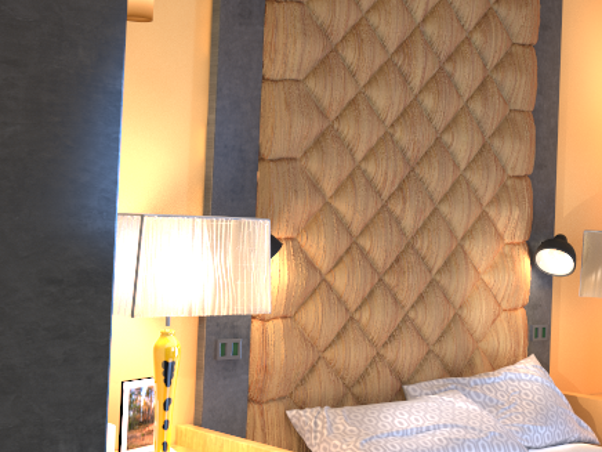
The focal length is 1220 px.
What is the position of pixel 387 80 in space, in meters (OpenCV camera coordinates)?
(0.34, -0.57, 4.82)

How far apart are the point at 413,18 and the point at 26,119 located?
2.59 metres

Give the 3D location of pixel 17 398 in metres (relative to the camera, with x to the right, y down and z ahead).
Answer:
(-0.59, 0.36, 2.64)

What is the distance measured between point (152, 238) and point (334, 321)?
1255 mm

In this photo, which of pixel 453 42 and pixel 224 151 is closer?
pixel 224 151

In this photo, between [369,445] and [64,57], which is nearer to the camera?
[64,57]

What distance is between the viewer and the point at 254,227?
383 centimetres

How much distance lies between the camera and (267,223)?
12.6 feet

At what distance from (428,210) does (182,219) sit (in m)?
1.59

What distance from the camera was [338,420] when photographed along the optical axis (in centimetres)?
449

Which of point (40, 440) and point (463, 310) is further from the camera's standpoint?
point (463, 310)

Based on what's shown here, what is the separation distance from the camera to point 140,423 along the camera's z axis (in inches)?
163

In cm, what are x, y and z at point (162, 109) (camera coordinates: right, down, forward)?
(-48, -40, 429)

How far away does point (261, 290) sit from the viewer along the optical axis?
3852mm

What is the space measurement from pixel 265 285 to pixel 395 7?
151 centimetres

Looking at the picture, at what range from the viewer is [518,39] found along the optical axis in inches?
209

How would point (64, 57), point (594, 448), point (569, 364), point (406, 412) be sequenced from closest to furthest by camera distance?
point (64, 57), point (406, 412), point (594, 448), point (569, 364)

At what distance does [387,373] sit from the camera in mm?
4871

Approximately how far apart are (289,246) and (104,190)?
6.06 ft

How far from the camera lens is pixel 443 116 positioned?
5023 mm

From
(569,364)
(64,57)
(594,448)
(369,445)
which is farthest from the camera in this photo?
(569,364)

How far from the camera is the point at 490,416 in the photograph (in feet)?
15.4

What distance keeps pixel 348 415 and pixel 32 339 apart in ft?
6.77
